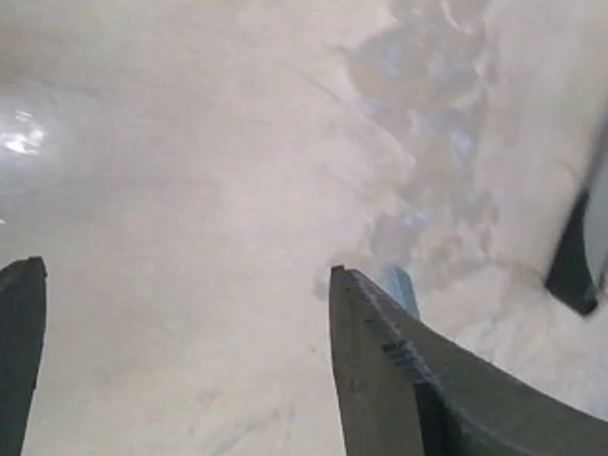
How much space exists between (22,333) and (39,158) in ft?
0.202

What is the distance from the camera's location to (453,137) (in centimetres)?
31.0

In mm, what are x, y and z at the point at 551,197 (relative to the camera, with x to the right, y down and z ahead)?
(128, -17, 404)

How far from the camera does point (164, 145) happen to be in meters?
0.203

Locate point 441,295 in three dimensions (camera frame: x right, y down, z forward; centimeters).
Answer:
(6.3, 3.0, 36.0)

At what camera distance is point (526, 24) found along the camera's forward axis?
31.6 cm

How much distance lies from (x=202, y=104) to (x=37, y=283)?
3.34 inches

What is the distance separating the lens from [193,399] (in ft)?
0.848

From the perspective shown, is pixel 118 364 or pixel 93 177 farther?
pixel 118 364

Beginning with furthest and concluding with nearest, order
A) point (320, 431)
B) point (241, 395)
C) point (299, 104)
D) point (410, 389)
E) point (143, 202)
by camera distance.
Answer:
point (320, 431) → point (241, 395) → point (299, 104) → point (143, 202) → point (410, 389)

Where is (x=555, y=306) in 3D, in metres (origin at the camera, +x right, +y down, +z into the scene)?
(0.150, 0.046, 0.475)

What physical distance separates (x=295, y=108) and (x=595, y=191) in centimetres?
24.7

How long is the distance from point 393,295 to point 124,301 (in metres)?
0.141

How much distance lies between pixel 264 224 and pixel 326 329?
7.0 cm

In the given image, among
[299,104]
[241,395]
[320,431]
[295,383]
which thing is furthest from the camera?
[320,431]

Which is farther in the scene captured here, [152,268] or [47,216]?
[152,268]

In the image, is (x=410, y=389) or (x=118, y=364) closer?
(x=410, y=389)

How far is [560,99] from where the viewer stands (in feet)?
1.202

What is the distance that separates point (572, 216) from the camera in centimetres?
43.1

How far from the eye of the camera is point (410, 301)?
330 millimetres

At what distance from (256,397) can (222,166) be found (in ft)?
0.337

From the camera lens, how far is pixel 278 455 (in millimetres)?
314

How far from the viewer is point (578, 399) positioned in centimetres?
58.7
